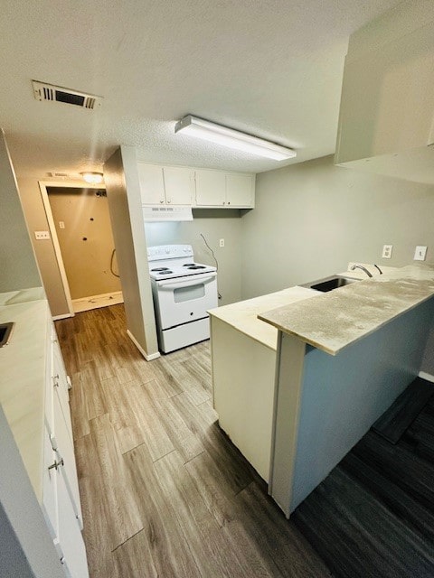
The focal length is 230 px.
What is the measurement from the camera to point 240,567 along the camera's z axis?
103 cm

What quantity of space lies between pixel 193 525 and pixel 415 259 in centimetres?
253

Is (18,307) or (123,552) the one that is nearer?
(123,552)

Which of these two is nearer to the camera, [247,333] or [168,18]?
[168,18]

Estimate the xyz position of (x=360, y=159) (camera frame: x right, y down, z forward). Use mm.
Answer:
(632, -572, 1021)

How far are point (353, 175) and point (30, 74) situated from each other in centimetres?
256

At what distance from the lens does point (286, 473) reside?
3.69 feet

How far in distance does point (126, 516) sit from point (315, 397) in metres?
1.18

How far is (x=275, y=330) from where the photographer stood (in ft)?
4.08

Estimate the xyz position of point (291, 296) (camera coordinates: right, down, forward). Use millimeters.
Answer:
(551, 57, 1711)

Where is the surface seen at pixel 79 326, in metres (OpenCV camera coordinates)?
(-2.15, 0.58, 3.61)

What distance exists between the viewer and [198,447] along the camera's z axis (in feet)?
5.20

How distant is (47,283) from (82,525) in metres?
3.43

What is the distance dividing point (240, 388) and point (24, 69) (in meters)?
1.84

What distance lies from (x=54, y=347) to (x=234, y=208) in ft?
9.16

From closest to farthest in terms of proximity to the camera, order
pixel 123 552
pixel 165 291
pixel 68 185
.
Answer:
1. pixel 123 552
2. pixel 165 291
3. pixel 68 185

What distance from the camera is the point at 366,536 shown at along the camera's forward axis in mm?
1117

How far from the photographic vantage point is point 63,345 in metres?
3.03

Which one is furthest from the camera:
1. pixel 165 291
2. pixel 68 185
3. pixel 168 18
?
pixel 68 185

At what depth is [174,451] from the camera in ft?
5.16

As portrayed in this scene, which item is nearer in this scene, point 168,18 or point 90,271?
point 168,18

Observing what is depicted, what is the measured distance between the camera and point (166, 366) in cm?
250

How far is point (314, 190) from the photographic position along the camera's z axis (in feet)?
8.84
